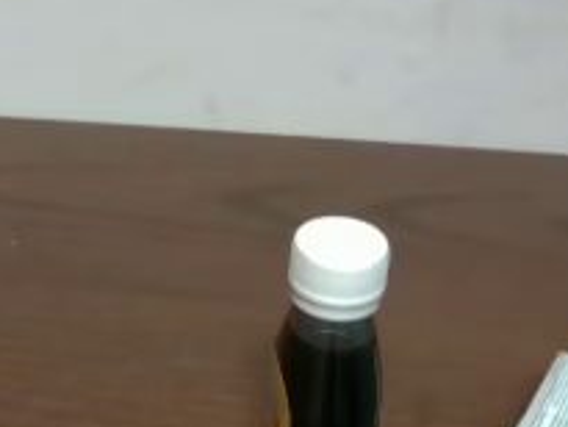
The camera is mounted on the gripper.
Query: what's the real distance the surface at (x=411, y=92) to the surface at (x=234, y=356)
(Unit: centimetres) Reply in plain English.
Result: Looks like 27.0 cm.
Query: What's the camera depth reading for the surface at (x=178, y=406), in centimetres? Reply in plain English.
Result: Roughly 36.9 cm.
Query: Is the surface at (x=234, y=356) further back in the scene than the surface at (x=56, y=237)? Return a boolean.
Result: false
